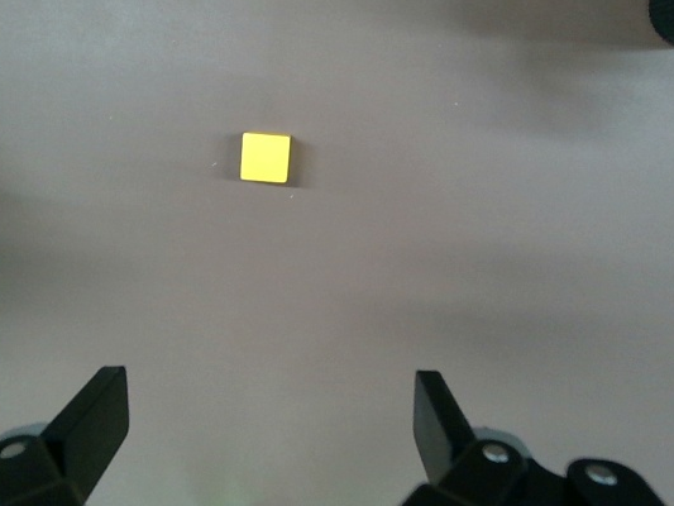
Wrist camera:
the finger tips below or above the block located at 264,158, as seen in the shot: below
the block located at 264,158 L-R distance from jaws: 3.1 cm to the left
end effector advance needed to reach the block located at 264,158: 36.6 cm
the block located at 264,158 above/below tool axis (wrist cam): 6.6 cm up
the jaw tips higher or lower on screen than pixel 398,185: lower
